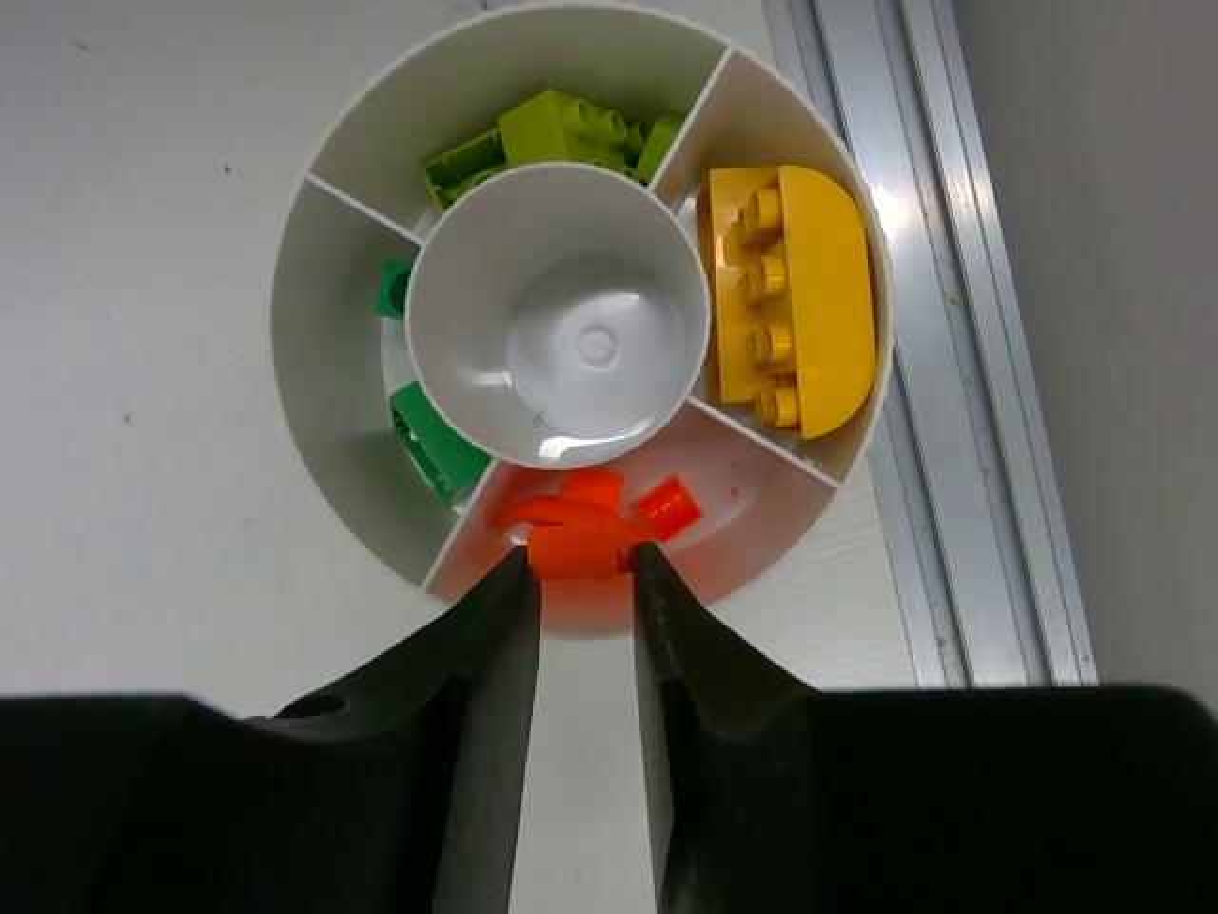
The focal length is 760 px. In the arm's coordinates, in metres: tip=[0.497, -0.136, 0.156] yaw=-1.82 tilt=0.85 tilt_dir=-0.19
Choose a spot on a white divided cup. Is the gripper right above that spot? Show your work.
White divided cup: pixel (560, 299)
Where the gripper would land: (586, 559)
Error right in the image ≈ -0.018 m
Error up in the image ≈ 0.069 m
Image right, in the arm's axes = (cos(yaw), sin(yaw)) = (cos(-1.82), sin(-1.82)) = (-0.247, -0.969)
Image up, in the arm's axes = (-sin(yaw), cos(yaw)) = (0.969, -0.247)
Move = error right × image right + error up × image up = -0.018 × (-0.247, -0.969) + 0.069 × (0.969, -0.247) = (0.071, 0.000) m
New position = tip + move = (0.497, -0.136) + (0.071, 0.000) = (0.568, -0.136) m
Distance to move = √(0.071² + 0.000²) = 0.071 m
Lined up (within 0.02 m)? 0.071 ≥ 0.02, so no
